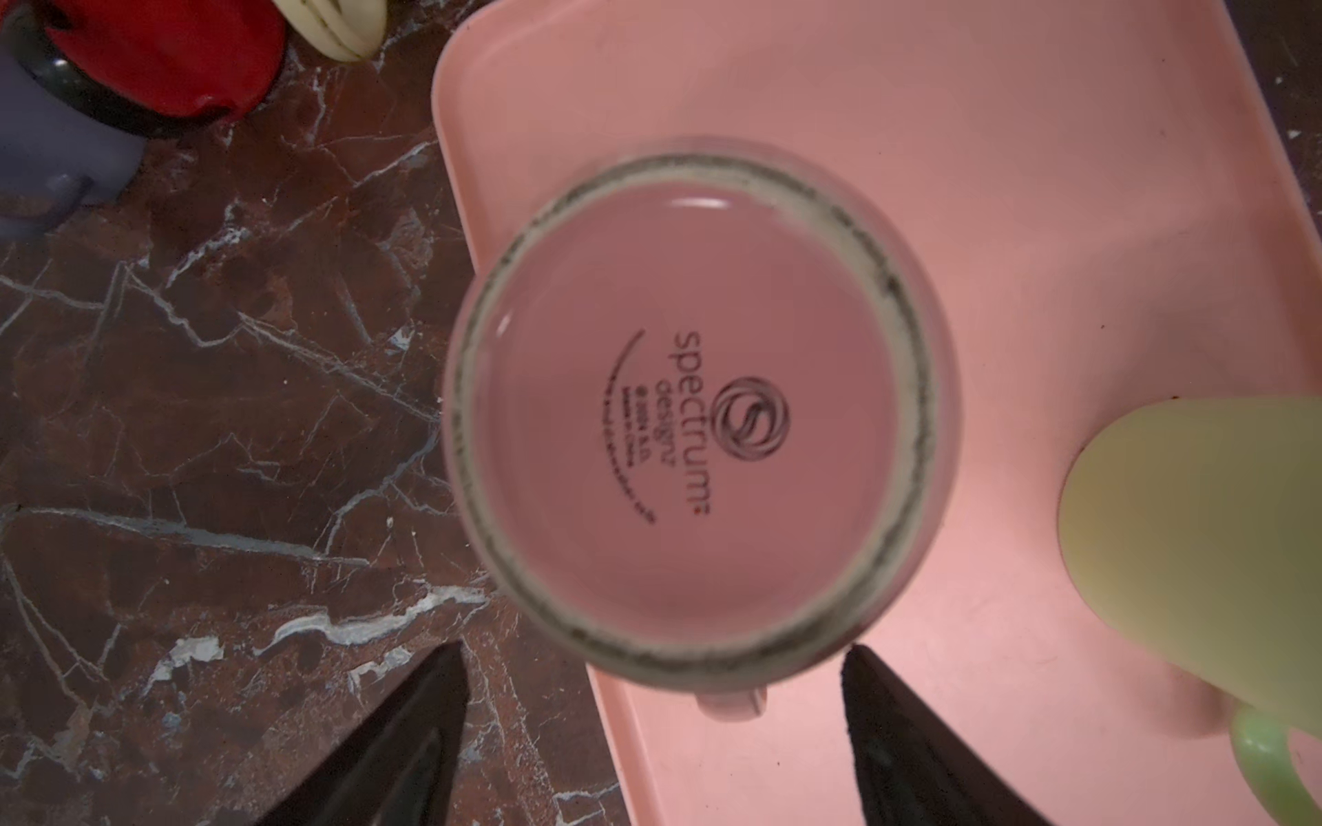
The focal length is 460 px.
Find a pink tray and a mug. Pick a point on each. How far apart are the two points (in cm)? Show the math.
Pink tray: at (1057, 139), depth ≈ 16.6 cm
Mug: at (699, 422), depth ≈ 7.3 cm
Offset across the image ≈ 16.5 cm
Depth offset = 16.6 - 7.3 = 9.3 cm
Total distance = sqrt(offset across the image^2 + depth offset^2) = sqrt(16.5^2 + 9.3^2) = 18.9 cm
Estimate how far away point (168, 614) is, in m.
0.236
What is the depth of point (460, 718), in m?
0.092
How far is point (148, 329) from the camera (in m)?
0.240
